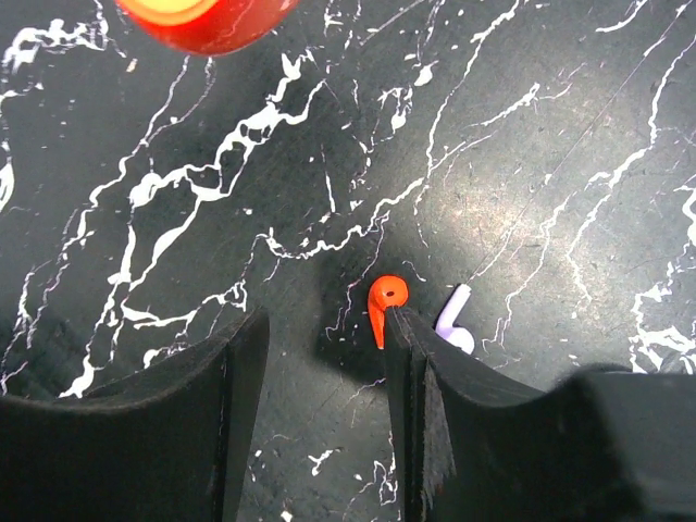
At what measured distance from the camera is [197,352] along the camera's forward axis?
9.8cm

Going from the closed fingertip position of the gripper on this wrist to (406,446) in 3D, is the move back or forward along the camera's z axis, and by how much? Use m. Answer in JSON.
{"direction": "back", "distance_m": 0.043}

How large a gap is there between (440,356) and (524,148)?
0.124 meters

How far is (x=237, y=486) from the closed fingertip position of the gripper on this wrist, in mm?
62

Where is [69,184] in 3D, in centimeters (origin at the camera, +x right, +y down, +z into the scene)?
(-14.9, -4.3, 22.6)

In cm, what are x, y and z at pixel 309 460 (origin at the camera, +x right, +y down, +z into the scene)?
(-1.9, 9.4, 20.6)

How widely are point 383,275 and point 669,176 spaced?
12.4 cm

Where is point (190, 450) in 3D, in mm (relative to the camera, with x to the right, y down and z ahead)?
(-26, 31, 71)

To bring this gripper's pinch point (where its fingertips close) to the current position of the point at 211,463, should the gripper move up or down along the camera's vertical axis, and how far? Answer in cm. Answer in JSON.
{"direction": "down", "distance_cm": 2.2}

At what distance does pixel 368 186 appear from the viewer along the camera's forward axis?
195 mm

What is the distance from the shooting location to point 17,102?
0.756ft

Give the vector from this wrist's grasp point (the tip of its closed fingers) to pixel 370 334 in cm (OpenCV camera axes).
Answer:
(1.8, 1.5, 4.9)

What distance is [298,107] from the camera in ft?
0.657

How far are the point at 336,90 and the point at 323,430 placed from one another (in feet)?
0.523

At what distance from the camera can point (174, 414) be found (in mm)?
64

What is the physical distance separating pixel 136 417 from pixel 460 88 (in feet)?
0.594

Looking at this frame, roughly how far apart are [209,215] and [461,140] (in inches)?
4.90

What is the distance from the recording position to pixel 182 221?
0.214 metres

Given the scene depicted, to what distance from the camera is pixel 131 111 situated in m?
0.217

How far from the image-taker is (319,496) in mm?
206

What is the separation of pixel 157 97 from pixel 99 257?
0.290 feet

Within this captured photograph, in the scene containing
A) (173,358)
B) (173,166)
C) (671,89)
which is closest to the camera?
(173,358)

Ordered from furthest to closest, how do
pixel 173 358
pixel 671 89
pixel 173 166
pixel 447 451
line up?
pixel 173 166 > pixel 671 89 > pixel 173 358 > pixel 447 451

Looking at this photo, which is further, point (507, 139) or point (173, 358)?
point (507, 139)

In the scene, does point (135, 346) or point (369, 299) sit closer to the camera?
point (369, 299)

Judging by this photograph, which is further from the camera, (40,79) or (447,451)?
(40,79)

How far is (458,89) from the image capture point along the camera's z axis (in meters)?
0.186
